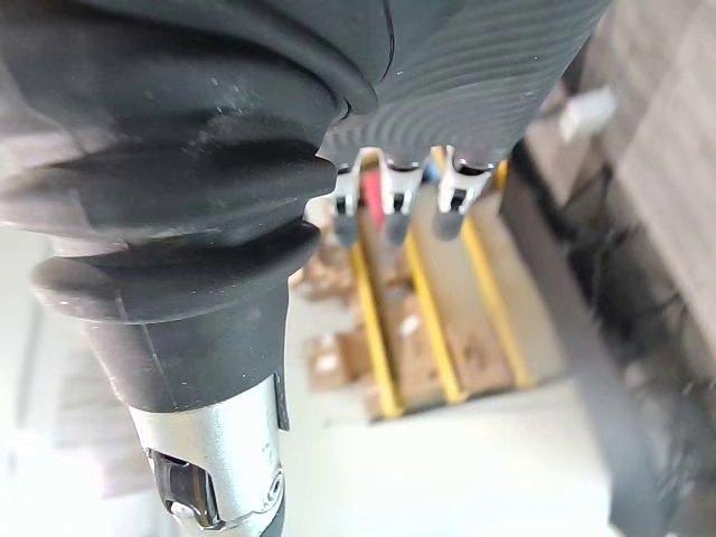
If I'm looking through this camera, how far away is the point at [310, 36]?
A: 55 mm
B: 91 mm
A
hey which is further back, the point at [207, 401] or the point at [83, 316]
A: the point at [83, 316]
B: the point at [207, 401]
B
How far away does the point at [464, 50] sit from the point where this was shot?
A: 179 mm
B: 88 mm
B
